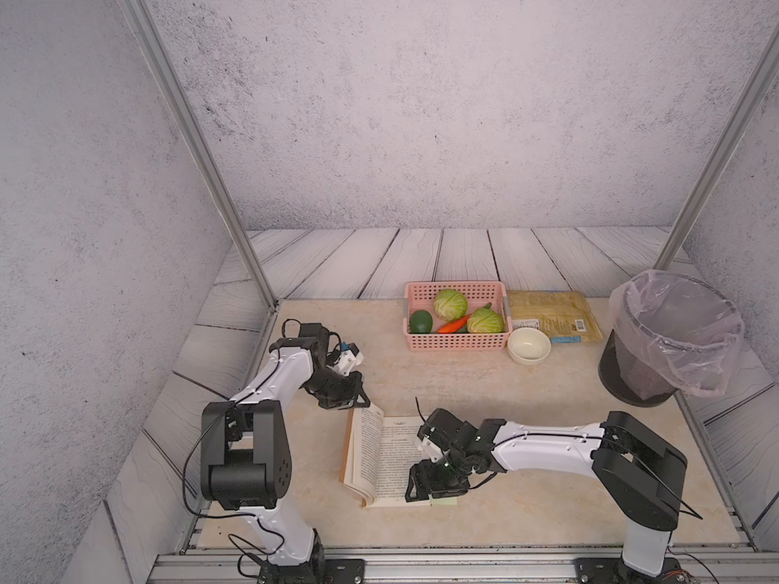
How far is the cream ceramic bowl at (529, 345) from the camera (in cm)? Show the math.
Edges: (507, 345), (551, 345)
True size ≈ 11.6 cm
Size in the image = 551 - 507 = 44 px
Focal length ≈ 390 px
Depth = focal length × true size / size in the image = 390 × 11.6 / 44 = 102.8 cm
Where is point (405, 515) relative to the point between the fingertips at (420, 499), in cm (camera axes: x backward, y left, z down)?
-1.4, 3.1, 4.0
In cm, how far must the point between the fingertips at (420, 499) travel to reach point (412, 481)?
6.6
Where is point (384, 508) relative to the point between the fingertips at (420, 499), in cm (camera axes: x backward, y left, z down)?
-2.4, 7.7, 3.0
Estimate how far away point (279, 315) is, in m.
1.215
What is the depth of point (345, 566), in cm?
76.0
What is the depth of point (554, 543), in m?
0.800
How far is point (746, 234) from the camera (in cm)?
85.7
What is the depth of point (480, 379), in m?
1.050
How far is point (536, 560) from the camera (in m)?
0.776
